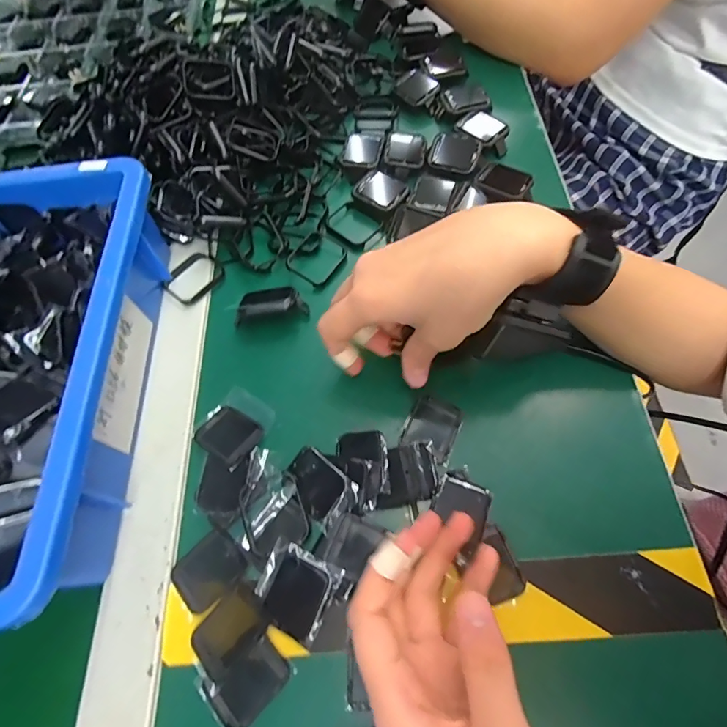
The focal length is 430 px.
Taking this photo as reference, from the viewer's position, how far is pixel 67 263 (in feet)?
0.988

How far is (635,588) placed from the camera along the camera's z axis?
236mm

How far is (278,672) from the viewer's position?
228mm

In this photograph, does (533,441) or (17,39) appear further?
(17,39)

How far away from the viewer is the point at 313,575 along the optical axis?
24.4 centimetres

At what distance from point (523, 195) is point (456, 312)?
0.621 feet

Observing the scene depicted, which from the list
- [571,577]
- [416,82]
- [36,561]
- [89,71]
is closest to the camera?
[36,561]

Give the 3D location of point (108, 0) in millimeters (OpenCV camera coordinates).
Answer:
(-327, -466, 558)

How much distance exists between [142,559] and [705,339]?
36.6cm

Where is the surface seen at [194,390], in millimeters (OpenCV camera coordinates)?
(-120, 19, 308)

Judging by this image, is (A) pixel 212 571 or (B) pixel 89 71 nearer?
(A) pixel 212 571

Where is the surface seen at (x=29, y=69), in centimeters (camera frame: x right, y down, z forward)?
(-38.3, -33.7, 49.8)

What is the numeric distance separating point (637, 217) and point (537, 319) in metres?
0.483

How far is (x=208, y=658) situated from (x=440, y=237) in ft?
0.830

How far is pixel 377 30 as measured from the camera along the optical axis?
473 mm

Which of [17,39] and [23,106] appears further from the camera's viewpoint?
[17,39]

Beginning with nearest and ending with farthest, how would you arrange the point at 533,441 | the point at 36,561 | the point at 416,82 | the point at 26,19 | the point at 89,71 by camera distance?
1. the point at 36,561
2. the point at 533,441
3. the point at 416,82
4. the point at 89,71
5. the point at 26,19

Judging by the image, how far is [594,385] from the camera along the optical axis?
0.957ft

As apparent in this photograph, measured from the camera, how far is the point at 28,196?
316 mm

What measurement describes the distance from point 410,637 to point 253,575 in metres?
0.095

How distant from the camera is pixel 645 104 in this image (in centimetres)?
56.8

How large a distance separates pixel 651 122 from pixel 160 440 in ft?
2.274

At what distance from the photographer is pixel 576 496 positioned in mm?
265
